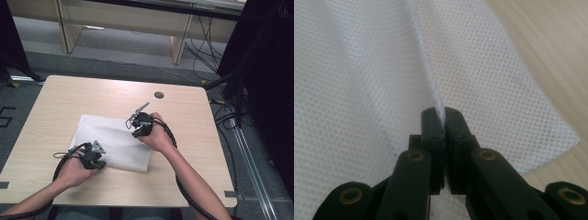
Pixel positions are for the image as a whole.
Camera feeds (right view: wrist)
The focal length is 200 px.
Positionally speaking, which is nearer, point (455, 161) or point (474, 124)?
point (455, 161)

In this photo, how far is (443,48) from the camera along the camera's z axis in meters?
0.174

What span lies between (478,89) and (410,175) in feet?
0.410

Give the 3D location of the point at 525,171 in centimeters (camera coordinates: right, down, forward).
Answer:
(6.5, 4.8, 16.1)

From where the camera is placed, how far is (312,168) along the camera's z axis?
132mm

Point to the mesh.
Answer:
(365, 77)

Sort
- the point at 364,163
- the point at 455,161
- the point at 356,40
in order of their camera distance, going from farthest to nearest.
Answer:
the point at 356,40
the point at 364,163
the point at 455,161

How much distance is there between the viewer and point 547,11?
0.203 meters

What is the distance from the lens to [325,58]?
16.3cm

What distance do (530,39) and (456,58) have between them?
0.250ft

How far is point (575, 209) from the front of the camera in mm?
54

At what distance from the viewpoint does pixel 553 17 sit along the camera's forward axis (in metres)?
0.203

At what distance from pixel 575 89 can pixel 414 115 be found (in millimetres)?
148

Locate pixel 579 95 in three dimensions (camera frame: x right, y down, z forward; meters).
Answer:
(0.123, -0.014, 0.191)

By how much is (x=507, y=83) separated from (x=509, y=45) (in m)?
0.038

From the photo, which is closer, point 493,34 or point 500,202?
point 500,202

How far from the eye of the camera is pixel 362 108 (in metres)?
0.162

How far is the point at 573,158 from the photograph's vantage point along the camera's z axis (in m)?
0.179
